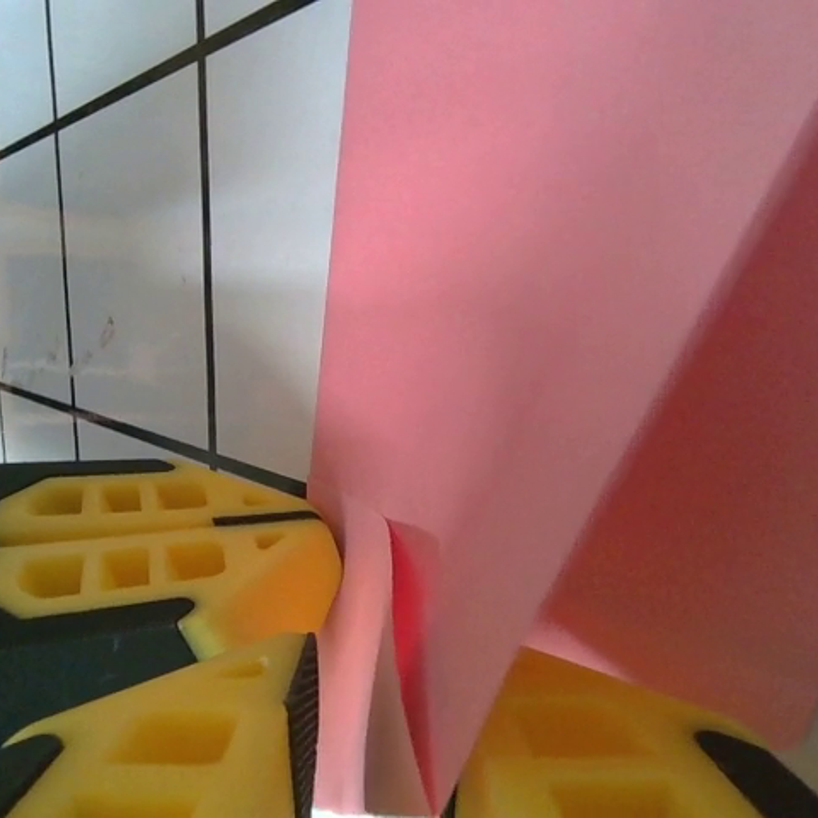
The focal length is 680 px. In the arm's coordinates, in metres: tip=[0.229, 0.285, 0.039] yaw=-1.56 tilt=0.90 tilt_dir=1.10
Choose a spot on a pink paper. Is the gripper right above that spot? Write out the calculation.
Pink paper: pixel (561, 169)
Where the gripper would land: (479, 619)
Gap right in the image: about 0.014 m
Gap up in the image: about 0.068 m
Image right, in the arm's axes = (cos(yaw), sin(yaw)) = (cos(-1.56), sin(-1.56)) = (0.011, -1.000)
Image up, in the arm's axes = (-sin(yaw), cos(yaw)) = (1.000, 0.011)
Move = gap right * image right + gap up * image up = 0.014 * (0.011, -1.000) + 0.068 * (1.000, 0.011) = (0.068, -0.013) m
New position = tip + move = (0.229, 0.285) + (0.068, -0.013) = (0.297, 0.272) m
Distance to move = sqrt(0.068^2 + (-0.013)^2) = 0.069 m
Lined up (within 0.02 m)? 0.069 >= 0.02, so no
